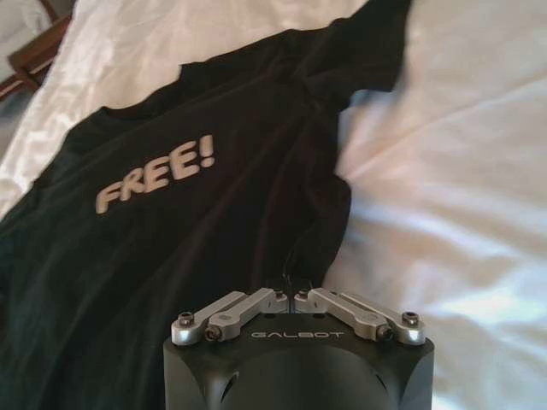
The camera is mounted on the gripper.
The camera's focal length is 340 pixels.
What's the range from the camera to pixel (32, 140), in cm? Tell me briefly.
I'd estimate 70.0 centimetres.
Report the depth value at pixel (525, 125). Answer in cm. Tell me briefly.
25.4 centimetres from the camera.
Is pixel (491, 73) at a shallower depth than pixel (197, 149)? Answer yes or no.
Yes.
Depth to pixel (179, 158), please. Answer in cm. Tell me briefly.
It's 42.8 centimetres away.
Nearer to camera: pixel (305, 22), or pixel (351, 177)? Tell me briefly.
Pixel (351, 177) is nearer.
